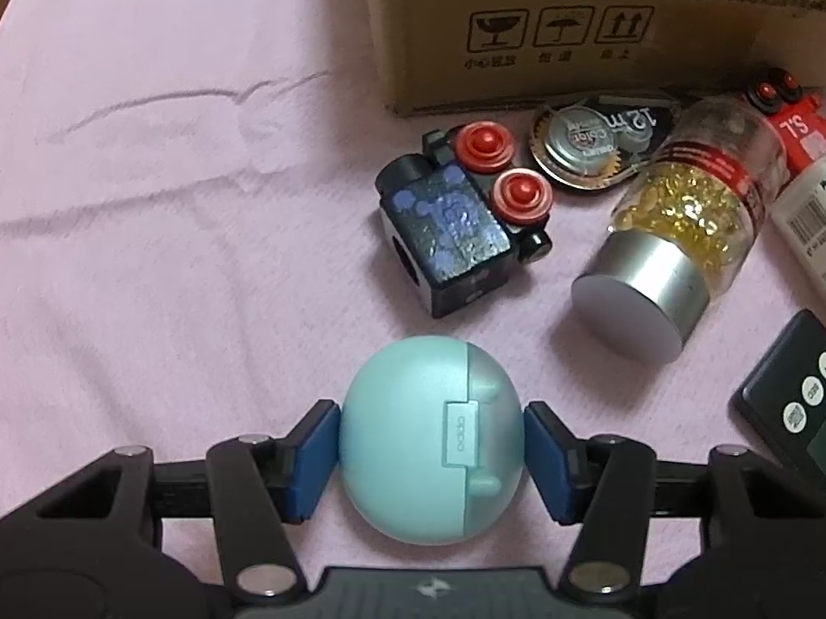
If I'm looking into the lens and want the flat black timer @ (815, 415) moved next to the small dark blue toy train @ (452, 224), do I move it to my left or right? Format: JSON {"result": "right"}
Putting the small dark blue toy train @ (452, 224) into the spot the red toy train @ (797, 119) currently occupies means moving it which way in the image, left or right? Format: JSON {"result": "right"}
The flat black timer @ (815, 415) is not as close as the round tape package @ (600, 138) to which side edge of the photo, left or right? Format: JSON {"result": "left"}
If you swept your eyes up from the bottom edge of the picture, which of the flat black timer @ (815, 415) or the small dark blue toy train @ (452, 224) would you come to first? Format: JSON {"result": "the flat black timer"}
